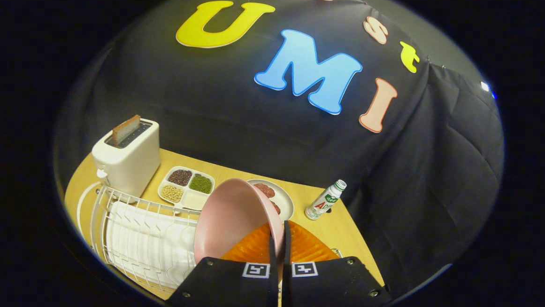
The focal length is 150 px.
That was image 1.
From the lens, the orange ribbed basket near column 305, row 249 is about 8.2 centimetres away.
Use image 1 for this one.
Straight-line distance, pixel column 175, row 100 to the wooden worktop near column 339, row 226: 82.2 centimetres.
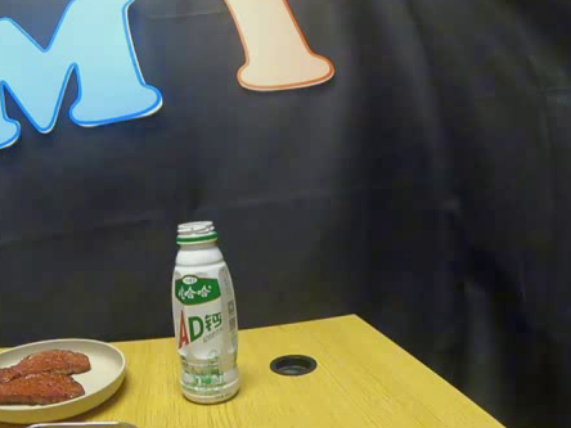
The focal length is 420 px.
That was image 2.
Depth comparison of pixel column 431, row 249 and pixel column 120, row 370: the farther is pixel column 431, row 249.
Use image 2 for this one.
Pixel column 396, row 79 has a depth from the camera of 70.8 centimetres.
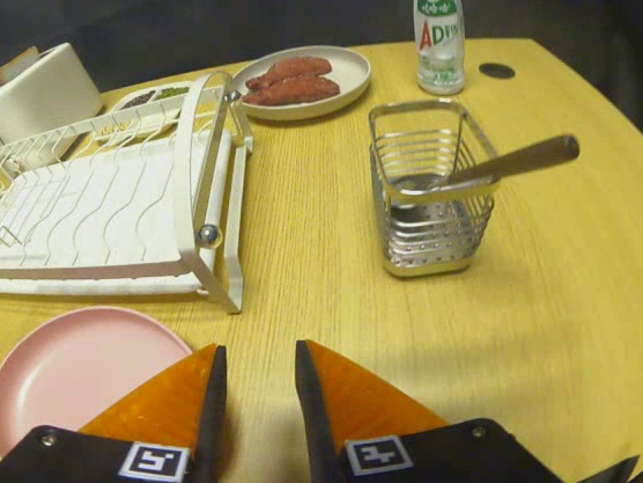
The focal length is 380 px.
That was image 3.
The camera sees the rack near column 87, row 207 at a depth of 36.5 centimetres.
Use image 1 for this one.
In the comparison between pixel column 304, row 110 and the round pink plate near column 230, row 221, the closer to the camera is the round pink plate near column 230, row 221.
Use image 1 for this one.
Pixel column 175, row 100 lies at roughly 43.9 centimetres from the camera.
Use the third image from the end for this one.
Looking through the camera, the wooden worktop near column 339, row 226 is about 50.4 centimetres away.
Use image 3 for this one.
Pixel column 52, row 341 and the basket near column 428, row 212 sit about 30.8 centimetres from each other.
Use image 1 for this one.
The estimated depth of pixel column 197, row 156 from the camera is 57.5 centimetres.
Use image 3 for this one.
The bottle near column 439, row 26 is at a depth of 35.0 centimetres.
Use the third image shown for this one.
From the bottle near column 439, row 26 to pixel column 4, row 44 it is 88.5 centimetres.
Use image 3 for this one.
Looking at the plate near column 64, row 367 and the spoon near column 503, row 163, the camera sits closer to the spoon.
